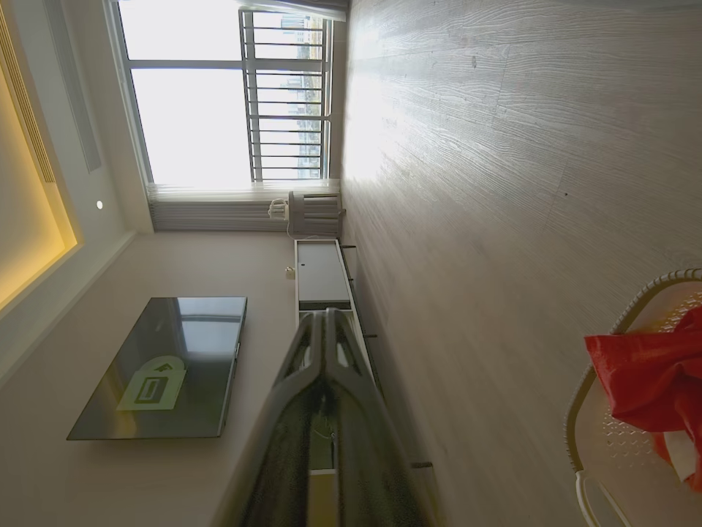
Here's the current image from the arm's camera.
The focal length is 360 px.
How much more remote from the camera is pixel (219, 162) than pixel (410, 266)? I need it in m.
2.3 metres

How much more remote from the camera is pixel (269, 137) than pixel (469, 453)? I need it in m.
2.7 metres

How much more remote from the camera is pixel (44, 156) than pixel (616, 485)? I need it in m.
2.3 metres

